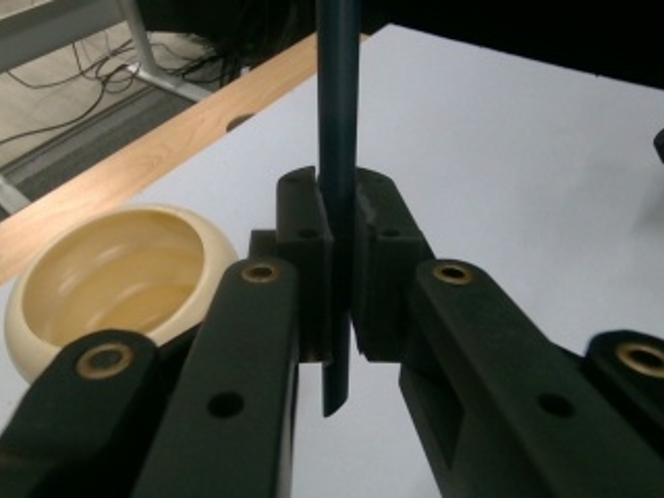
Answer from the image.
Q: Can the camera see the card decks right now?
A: no
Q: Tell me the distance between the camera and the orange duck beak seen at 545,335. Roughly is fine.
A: I can't answer that: there isn't an orange duck beak in the photo.
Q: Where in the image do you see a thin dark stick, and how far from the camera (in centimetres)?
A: 337,156, 10 centimeters
